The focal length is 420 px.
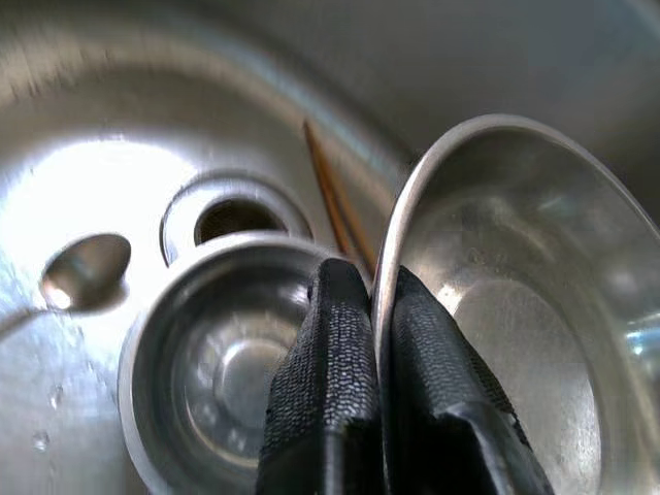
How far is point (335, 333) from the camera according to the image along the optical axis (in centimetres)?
6.6

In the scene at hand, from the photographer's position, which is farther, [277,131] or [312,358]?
[277,131]

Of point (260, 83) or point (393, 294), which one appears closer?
point (393, 294)

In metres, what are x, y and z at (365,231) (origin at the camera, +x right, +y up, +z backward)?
(0.029, 0.009, -0.333)

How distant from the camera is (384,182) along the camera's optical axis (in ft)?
1.121

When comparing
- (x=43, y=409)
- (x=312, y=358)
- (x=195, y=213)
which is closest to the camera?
(x=312, y=358)

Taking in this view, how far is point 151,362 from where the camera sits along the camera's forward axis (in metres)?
0.222

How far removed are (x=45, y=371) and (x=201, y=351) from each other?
3.09 inches

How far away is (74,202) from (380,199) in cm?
21.5

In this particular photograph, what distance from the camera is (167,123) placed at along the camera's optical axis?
0.983 feet

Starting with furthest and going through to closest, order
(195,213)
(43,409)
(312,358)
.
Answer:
(195,213)
(43,409)
(312,358)

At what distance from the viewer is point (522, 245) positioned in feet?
0.555

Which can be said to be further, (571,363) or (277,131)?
(277,131)

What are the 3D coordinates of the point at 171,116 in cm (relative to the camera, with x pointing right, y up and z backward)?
(-11.4, 9.2, -30.3)

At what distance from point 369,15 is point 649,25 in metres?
0.155

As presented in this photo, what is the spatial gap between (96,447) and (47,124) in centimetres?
19.5

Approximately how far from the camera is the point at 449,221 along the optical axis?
0.499 ft

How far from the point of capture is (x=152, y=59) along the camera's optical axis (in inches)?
12.00

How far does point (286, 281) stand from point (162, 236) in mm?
84

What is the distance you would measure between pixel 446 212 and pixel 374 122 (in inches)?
7.88

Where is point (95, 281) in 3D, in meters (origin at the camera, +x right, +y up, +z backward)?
(-0.132, -0.022, -0.236)

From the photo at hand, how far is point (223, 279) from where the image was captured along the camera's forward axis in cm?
24.8

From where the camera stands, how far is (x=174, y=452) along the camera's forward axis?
0.216 meters
